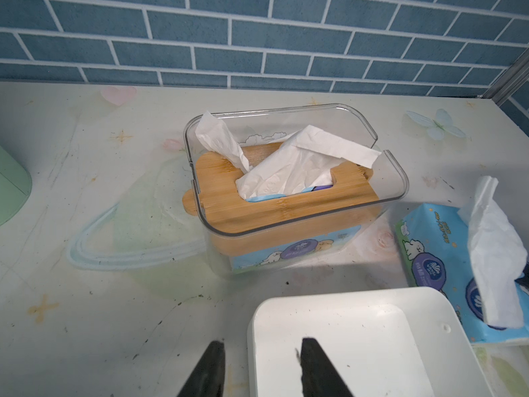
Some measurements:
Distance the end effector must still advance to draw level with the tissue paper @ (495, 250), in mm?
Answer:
I'd say 107 millimetres.
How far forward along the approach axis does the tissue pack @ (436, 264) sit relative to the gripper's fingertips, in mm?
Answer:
132 millimetres ahead.
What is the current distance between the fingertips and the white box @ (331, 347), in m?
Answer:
About 0.162 metres from the white box @ (331, 347).
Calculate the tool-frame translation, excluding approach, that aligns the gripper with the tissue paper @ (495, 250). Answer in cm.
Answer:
Shift 21.2 centimetres to the right and 3.1 centimetres down.
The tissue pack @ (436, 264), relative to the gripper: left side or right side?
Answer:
Right.
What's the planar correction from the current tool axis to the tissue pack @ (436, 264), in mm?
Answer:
In the gripper frame, pointing the fingers straight at the tissue pack @ (436, 264) calls for a shift of 188 millimetres to the right and 67 millimetres down.
